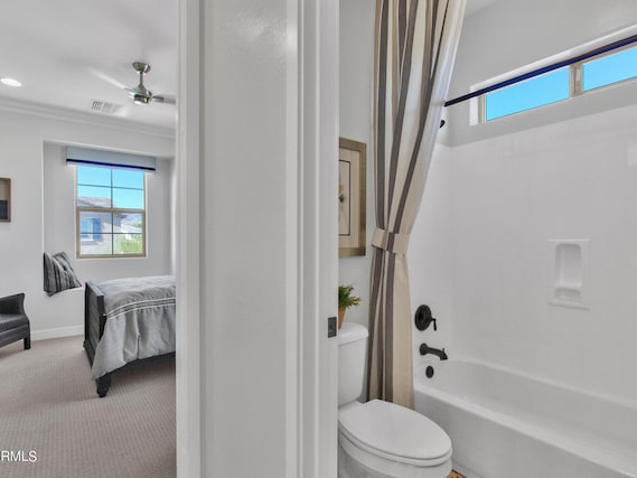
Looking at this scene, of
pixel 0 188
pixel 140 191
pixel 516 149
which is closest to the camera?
pixel 516 149

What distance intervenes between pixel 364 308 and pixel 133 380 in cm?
221

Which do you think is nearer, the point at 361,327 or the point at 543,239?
the point at 361,327

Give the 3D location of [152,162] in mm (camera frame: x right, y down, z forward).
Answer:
(-2297, -1052, 4912)

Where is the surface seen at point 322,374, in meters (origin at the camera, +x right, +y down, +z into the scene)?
(0.01, 0.30, 0.80)

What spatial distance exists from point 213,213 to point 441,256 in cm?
183

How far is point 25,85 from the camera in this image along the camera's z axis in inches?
130

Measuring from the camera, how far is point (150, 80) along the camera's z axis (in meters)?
3.28

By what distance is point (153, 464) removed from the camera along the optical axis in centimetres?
188

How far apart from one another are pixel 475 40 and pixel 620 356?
2173 millimetres

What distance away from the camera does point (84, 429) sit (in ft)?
7.20

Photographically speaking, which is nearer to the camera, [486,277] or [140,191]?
[486,277]

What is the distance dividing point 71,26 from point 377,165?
2.34m

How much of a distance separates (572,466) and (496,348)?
1061 millimetres

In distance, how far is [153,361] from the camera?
2840 mm

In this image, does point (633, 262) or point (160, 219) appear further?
point (160, 219)

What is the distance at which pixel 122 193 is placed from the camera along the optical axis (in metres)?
4.84

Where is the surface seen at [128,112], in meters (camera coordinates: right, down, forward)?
(-2.17, -1.44, 4.05)

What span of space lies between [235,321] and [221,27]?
0.94 metres

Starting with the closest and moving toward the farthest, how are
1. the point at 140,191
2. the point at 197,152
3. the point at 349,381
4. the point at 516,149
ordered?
the point at 197,152
the point at 349,381
the point at 516,149
the point at 140,191

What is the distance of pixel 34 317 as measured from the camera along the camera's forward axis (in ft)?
13.0

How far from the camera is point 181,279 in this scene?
1.28m

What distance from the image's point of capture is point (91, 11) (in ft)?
7.44
